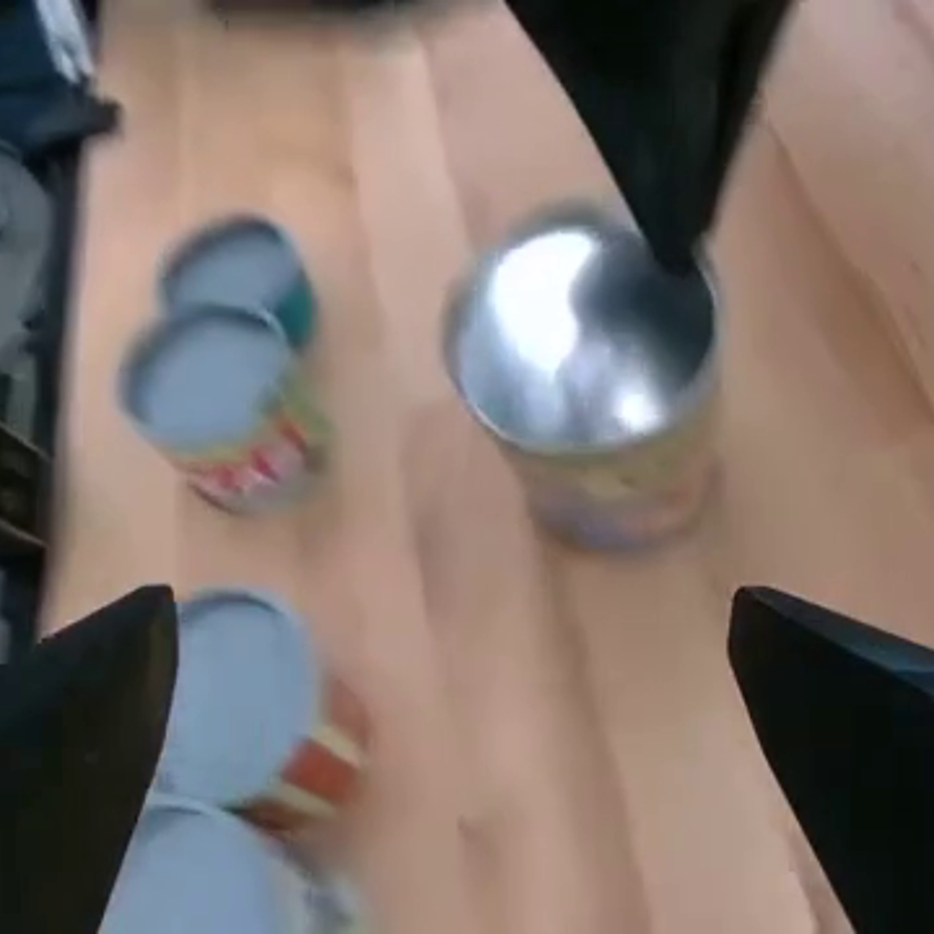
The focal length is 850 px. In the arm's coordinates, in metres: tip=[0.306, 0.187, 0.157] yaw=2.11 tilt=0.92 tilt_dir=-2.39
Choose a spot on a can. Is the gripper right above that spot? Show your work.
Can: at (214, 385)
Spot straight below the gripper: (571, 816)
Gap right in the picture: about -0.108 m
Gap up in the picture: about 0.140 m
Picture right, in the arm's axes = (cos(yaw), sin(yaw)) = (cos(2.11), sin(2.11)) = (-0.513, 0.858)
Picture up, in the arm's axes = (-sin(yaw), cos(yaw)) = (-0.858, -0.513)
Move = gap right * picture right + gap up * picture up = -0.108 * (-0.513, 0.858) + 0.140 * (-0.858, -0.513) = (-0.065, -0.164) m
Goal = tip + move = (0.306, 0.187) + (-0.065, -0.164) = (0.241, 0.023) m
Length of the move = sqrt((-0.065)^2 + (-0.164)^2) = 0.176 m
Lined up (within 0.02 m)? 0.176 >= 0.02, so no
